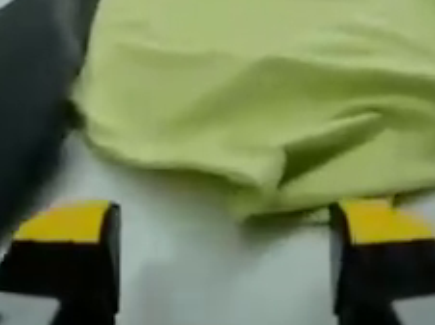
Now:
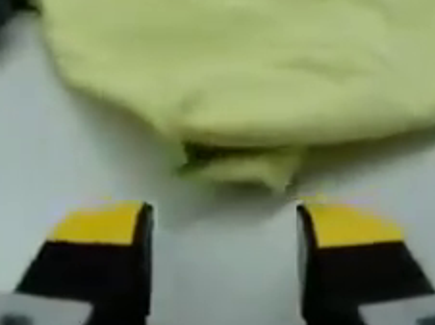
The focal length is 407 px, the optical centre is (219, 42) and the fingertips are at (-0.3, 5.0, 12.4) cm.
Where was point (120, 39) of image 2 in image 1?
[174, 126]
